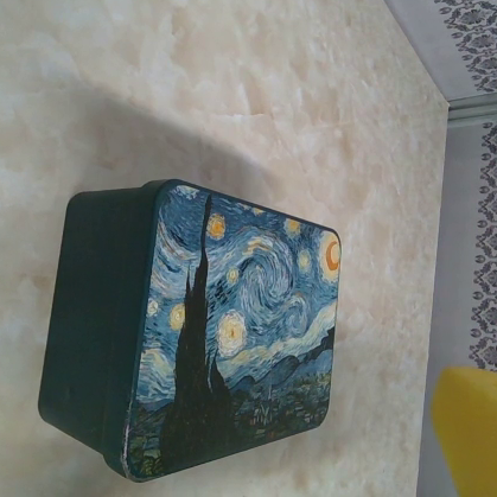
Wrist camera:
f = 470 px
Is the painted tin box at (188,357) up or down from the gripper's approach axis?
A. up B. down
B.
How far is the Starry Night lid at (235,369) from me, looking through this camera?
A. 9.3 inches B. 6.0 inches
A.
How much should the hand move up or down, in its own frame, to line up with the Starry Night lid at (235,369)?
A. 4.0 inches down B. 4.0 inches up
A.
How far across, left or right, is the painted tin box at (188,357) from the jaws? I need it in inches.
0.2 inches left
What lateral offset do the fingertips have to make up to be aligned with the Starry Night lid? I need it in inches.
0.7 inches right
